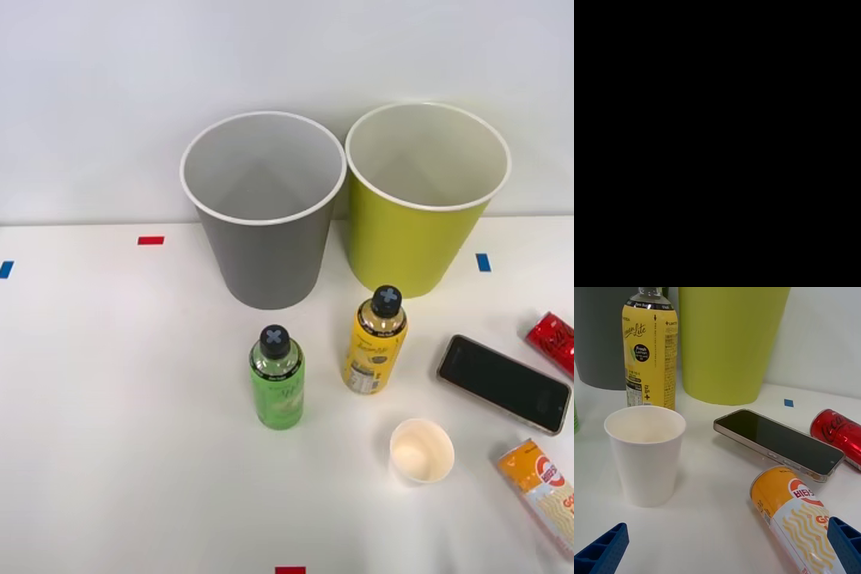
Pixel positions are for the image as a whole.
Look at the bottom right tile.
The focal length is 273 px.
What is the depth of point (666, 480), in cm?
26.0
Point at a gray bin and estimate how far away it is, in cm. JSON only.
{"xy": [604, 310], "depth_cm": 41.2}
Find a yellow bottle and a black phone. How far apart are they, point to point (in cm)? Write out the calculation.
Yellow bottle: pixel (649, 344), depth ~ 30.5 cm
Black phone: pixel (778, 443), depth ~ 33.4 cm
Offset in the image plane ~ 18.7 cm
Depth offset = 33.4 - 30.5 = 2.9 cm
Distance = sqrt(offset in the image plane**2 + depth offset**2) = sqrt(18.7**2 + 2.9**2) = 18.9 cm
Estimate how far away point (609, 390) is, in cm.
49.4
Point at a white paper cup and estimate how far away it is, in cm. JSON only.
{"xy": [644, 456], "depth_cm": 22.6}
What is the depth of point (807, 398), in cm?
59.9
